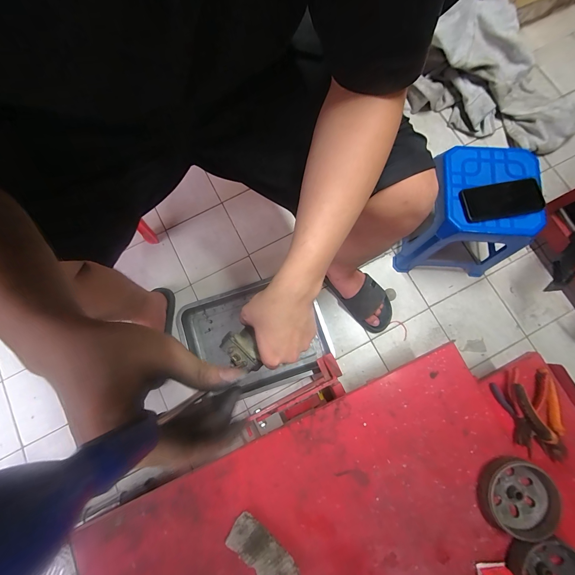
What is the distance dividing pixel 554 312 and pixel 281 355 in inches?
36.26

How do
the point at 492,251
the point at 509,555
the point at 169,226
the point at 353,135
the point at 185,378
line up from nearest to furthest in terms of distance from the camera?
the point at 185,378
the point at 353,135
the point at 509,555
the point at 492,251
the point at 169,226

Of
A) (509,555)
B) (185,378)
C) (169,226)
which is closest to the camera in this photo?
(185,378)

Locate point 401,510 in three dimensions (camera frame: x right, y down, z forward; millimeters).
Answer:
(234, 459, 566)

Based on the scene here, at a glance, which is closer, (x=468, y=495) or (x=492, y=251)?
(x=468, y=495)

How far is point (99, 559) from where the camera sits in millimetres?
550

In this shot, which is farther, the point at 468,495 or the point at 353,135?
the point at 468,495

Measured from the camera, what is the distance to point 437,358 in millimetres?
622

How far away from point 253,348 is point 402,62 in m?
0.334

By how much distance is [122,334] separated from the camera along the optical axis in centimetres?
19.2

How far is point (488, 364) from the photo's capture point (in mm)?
803

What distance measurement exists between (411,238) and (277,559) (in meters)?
0.807

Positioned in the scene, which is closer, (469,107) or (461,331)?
(461,331)

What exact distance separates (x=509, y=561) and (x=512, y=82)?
4.166ft

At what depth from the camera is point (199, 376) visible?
0.634 feet

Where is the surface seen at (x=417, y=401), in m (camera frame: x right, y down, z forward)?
(0.286, 0.250, 0.604)

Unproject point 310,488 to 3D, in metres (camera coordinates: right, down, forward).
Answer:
(0.048, 0.420, 0.573)

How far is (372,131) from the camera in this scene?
26.0 centimetres

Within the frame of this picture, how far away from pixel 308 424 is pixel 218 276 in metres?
0.494

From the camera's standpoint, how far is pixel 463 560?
0.543 meters

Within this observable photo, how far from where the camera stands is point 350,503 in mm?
565

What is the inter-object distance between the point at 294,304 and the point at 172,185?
29.9 centimetres

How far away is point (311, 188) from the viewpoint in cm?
27.9
